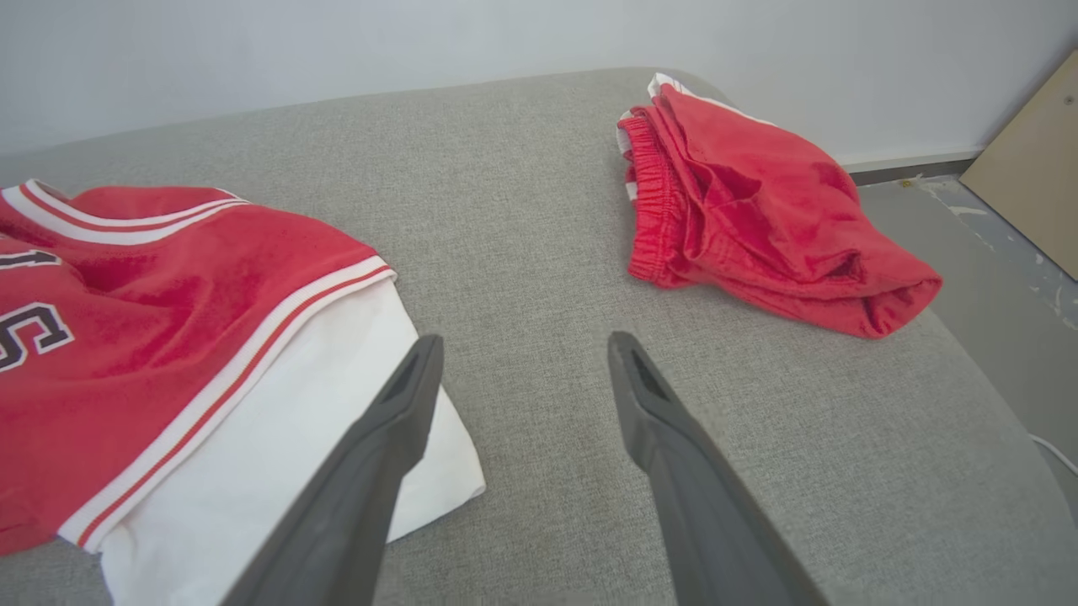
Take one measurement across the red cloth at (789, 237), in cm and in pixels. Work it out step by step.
True size ≈ 16.9 cm
Endpoints: (629, 169), (932, 298)
Size in the image = √((932 - 629)² + (298 - 169)²) = 329 px
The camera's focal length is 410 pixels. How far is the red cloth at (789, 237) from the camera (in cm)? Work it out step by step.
Distance = focal length × true size / size in the image = 410 × 16.9 / 329 = 21.1 cm
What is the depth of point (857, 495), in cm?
17.5
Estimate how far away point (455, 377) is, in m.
0.191
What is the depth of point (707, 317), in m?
0.216
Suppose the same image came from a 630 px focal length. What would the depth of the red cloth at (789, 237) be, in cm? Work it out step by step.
Distance = focal length × true size / size in the image = 630 × 16.9 / 329 = 32.4 cm
